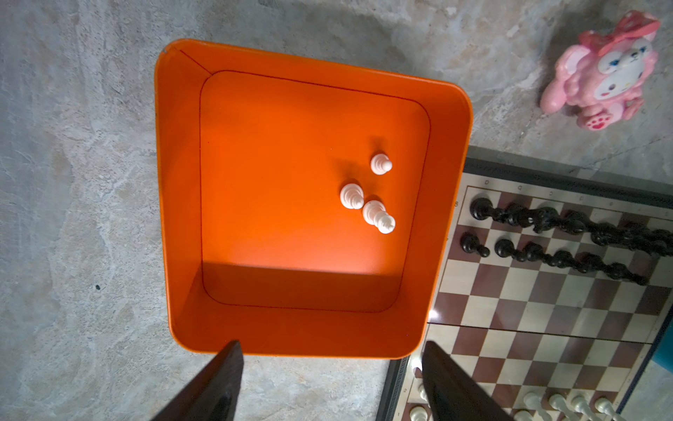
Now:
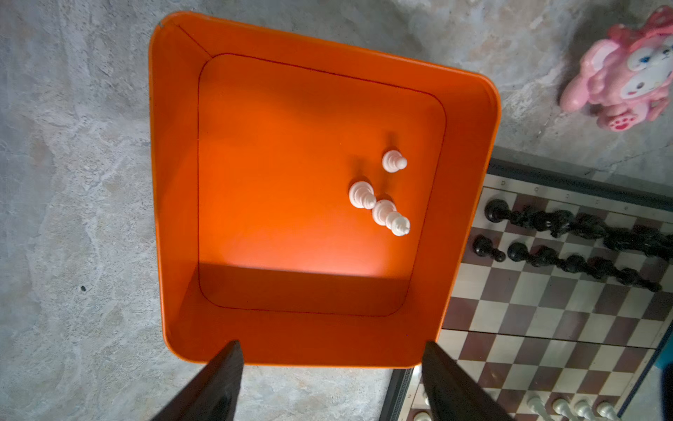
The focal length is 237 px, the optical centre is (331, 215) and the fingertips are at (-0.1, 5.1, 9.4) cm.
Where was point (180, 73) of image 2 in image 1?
[183, 89]
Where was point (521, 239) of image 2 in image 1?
[507, 235]
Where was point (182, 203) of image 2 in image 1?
[186, 207]
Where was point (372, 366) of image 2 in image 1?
[367, 359]
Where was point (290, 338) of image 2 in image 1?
[287, 332]
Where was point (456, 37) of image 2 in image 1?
[437, 47]
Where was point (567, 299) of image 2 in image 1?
[557, 294]
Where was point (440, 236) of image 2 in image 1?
[426, 233]
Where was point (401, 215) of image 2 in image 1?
[387, 214]
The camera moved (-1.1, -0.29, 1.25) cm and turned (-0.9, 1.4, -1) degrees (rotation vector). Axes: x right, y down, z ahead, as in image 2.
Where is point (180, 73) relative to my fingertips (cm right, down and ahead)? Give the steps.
Match in image 1: (183, 89)
Lens distortion: small
With the camera's turn undone = (183, 89) rotated by (0.9, -1.4, 1) degrees = (176, 79)
Parallax in y = 79 − 73 = 6 px, too small to triangulate
Depth ≈ 13.4 cm
Right of the camera ≈ -8.6 cm
Down from the camera ≈ -7.6 cm
From the fingertips = (right, down, depth) − fingertips = (-8.6, -7.6, 13.4) − (-0.1, 5.1, 9.4) = (-8.5, -12.7, 4.0) cm
Between the fingers? no
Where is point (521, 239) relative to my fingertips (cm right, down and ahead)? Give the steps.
Match in image 1: (507, 235)
Lens distortion: small
With the camera's turn undone = (507, 235) rotated by (0.9, -1.4, 1) degrees = (498, 234)
Parallax in x = 498 − 521 = -23 px
Pixels from centre = 498 − 331 = 167 px
Depth = (focal length × move right − pixels from centre × move ahead) / parallax = (237 × (-1.1) − 167 × 1.25) / (-23) = (-260.7 − 208.75) / (-23) = -469.45 / (-23) = 20.4 cm
Right of the camera ≈ 16.4 cm
Down from the camera ≈ 1.9 cm
From the fingertips = (right, down, depth) − fingertips = (16.4, 1.9, 20.4) − (-0.1, 5.1, 9.4) = (16.5, -3.2, 11.0) cm
Between the fingers? no
